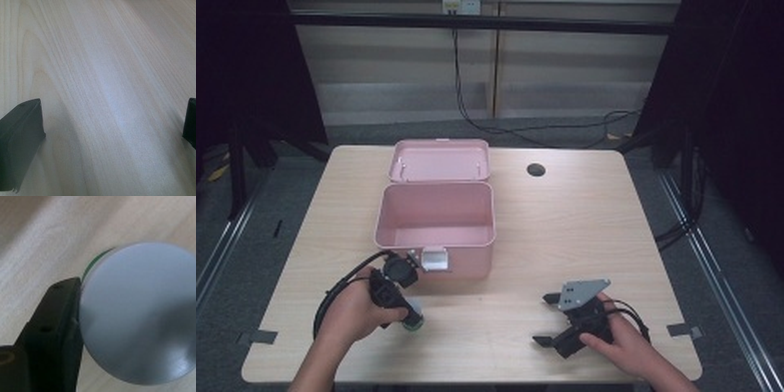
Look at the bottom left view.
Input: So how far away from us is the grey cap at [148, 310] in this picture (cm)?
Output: Looks like 8.1cm.
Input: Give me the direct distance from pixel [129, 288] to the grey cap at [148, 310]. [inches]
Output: About 0.3in.
